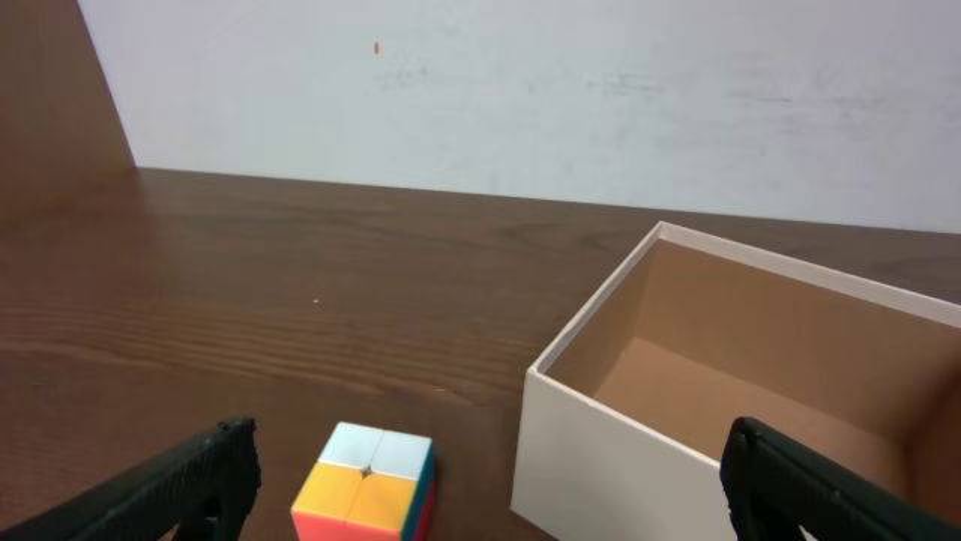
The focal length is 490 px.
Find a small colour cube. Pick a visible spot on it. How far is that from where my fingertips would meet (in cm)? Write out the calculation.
Where the fingertips would meet: pixel (479, 443), depth ≈ 9.5 cm
Small colour cube: pixel (365, 498), depth ≈ 20.9 cm
Forward = object depth − fingertip depth = 20.9 − 9.5 = 11.4 cm
Right of the fingertips ≈ -5.0 cm
Down from the fingertips ≈ 6.4 cm
Distance = √(forward² + right² + down²) = √(11.4² + (-5.0)² + 6.4²) = 14.0 cm
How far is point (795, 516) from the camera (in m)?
0.075
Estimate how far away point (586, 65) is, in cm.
52.7
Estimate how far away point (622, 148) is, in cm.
56.9
